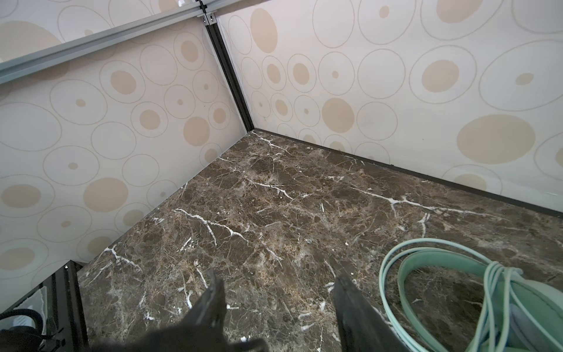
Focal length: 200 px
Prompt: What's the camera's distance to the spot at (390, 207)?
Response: Along the camera's viewing axis, the spot at (390, 207) is 446 millimeters out.

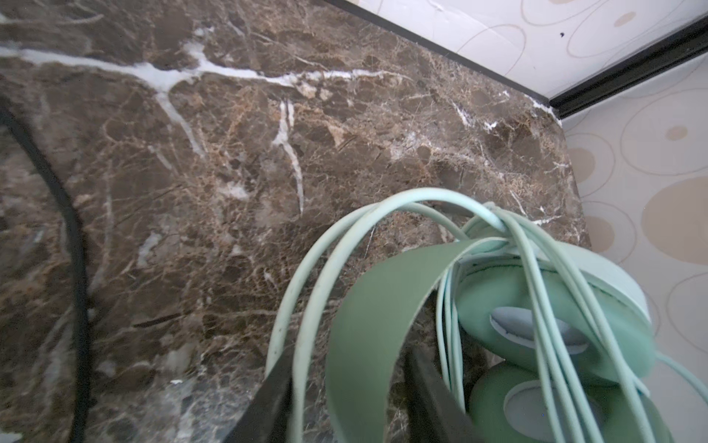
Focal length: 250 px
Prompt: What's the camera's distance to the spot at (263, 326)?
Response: Along the camera's viewing axis, the spot at (263, 326) is 132 millimeters out.

